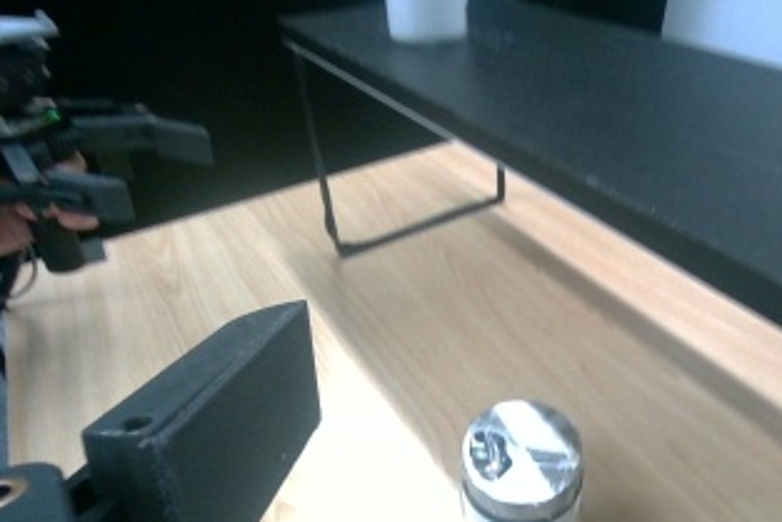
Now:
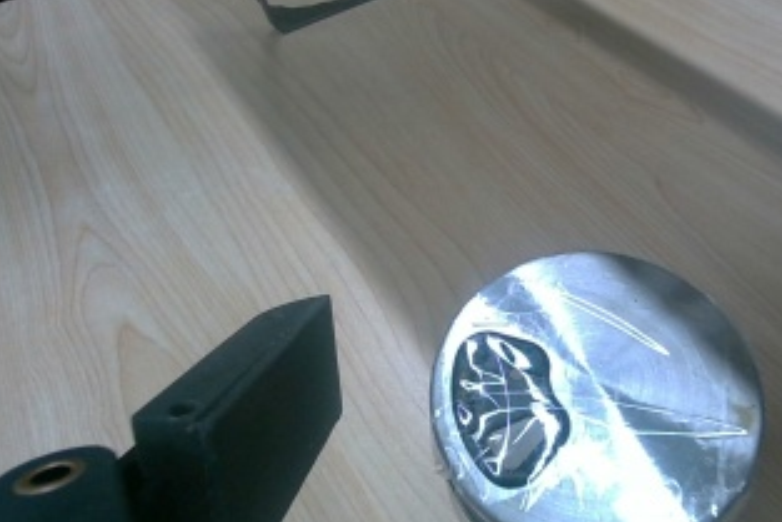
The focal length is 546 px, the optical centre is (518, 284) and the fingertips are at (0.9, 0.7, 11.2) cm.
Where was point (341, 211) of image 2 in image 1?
[384, 374]
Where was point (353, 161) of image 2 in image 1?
[392, 343]
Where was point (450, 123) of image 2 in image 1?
[455, 321]
